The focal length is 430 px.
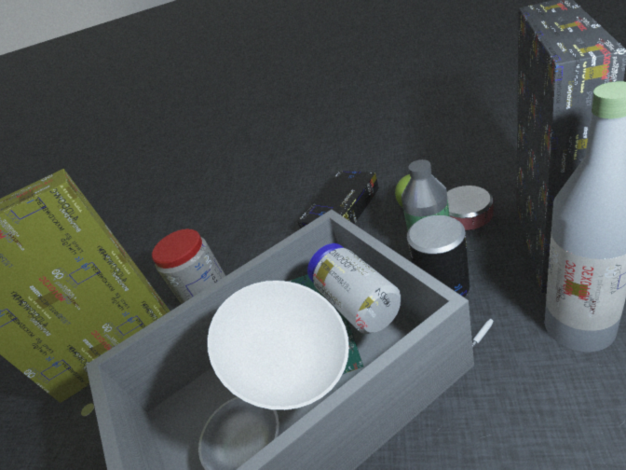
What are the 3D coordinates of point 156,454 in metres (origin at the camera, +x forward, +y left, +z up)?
(0.533, 0.191, -0.269)

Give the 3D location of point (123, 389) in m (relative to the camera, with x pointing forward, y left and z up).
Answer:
(0.566, 0.245, -0.200)

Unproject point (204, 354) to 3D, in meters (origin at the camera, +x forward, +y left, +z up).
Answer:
(0.613, 0.153, -0.169)

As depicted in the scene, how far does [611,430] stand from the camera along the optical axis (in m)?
0.424

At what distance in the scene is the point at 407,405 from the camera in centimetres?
47.1

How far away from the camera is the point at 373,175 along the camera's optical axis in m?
0.831

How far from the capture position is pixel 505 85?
41.09 inches

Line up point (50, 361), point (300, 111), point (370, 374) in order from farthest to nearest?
point (300, 111), point (50, 361), point (370, 374)

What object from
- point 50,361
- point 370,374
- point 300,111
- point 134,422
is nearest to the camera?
point 370,374

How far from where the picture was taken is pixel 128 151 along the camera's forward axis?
4.692 ft

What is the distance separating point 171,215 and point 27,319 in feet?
1.508

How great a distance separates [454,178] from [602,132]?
18.38 inches

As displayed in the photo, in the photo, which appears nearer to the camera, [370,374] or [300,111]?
[370,374]

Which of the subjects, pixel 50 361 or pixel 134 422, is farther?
pixel 50 361

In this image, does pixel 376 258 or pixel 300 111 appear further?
pixel 300 111

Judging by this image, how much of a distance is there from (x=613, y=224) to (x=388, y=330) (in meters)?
0.303

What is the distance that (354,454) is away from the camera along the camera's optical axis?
0.454 meters

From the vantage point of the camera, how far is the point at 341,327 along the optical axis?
49.2 centimetres

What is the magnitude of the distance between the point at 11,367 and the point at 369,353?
2.077 ft

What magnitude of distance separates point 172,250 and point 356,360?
0.337 metres

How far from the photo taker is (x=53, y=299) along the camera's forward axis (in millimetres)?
593

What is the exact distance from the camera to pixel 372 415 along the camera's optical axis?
44.0 centimetres

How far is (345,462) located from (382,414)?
2.48 inches
